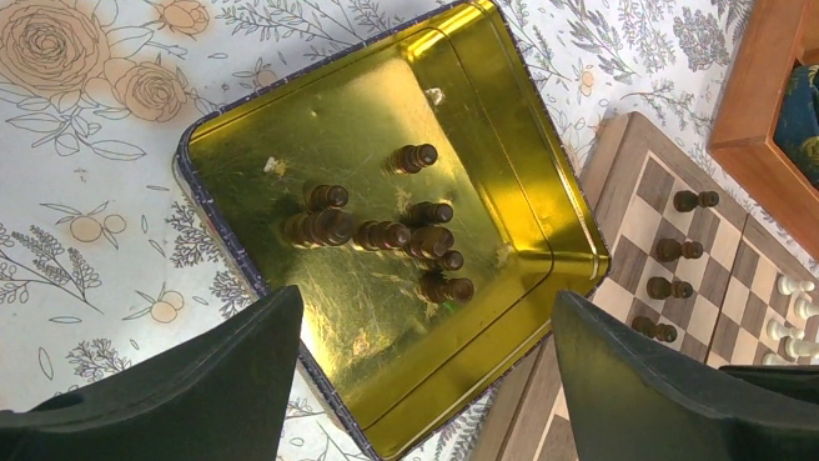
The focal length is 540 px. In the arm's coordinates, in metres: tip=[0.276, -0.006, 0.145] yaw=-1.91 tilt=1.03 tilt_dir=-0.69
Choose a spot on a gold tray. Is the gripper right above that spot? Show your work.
Gold tray: at (406, 356)
Where the gripper would land: (299, 284)
Offset right in the picture: about 0.059 m
Offset up in the picture: about -0.040 m
Picture right, in the arm's axes = (cos(yaw), sin(yaw)) = (cos(-1.91), sin(-1.91)) = (-0.333, -0.943)
Picture up, in the arm's axes = (-sin(yaw), cos(yaw)) = (0.943, -0.333)
Move = offset right * picture right + offset up * picture up = 0.059 * (-0.333, -0.943) + (-0.040) * (0.943, -0.333) = (-0.057, -0.042) m
New position = tip + move = (0.276, -0.006) + (-0.057, -0.042) = (0.219, -0.048) m
Length of the move = sqrt((-0.057)^2 + (-0.042)^2) = 0.071 m
Lined up (within 0.02 m)? 0.071 >= 0.02, so no
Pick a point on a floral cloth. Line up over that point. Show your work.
Floral cloth: at (814, 110)
Where the gripper would land: (299, 284)
Offset right in the picture: about 0.385 m
Offset up in the picture: about 0.131 m
Picture right, in the arm's axes = (cos(yaw), sin(yaw)) = (cos(-1.91), sin(-1.91)) = (-0.333, -0.943)
Picture up, in the arm's axes = (-sin(yaw), cos(yaw)) = (0.943, -0.333)
Move = offset right * picture right + offset up * picture up = 0.385 * (-0.333, -0.943) + 0.131 * (0.943, -0.333) = (-0.005, -0.407) m
New position = tip + move = (0.276, -0.006) + (-0.005, -0.407) = (0.271, -0.413) m
Length of the move = sqrt((-0.005)^2 + (-0.407)^2) = 0.407 m
Lined up before moving (within 0.02 m)? 0.407 >= 0.02, so no
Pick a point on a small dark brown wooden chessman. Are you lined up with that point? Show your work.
Small dark brown wooden chessman: at (686, 200)
Where the gripper would land: (299, 284)
Offset right in the picture: about 0.261 m
Offset up in the picture: about 0.055 m
Picture right, in the arm's axes = (cos(yaw), sin(yaw)) = (cos(-1.91), sin(-1.91)) = (-0.333, -0.943)
Picture up, in the arm's axes = (-sin(yaw), cos(yaw)) = (0.943, -0.333)
Move = offset right * picture right + offset up * picture up = 0.261 * (-0.333, -0.943) + 0.055 * (0.943, -0.333) = (-0.035, -0.264) m
New position = tip + move = (0.276, -0.006) + (-0.035, -0.264) = (0.241, -0.270) m
Length of the move = sqrt((-0.035)^2 + (-0.264)^2) = 0.266 m
Lined up (within 0.02 m)? 0.266 >= 0.02, so no
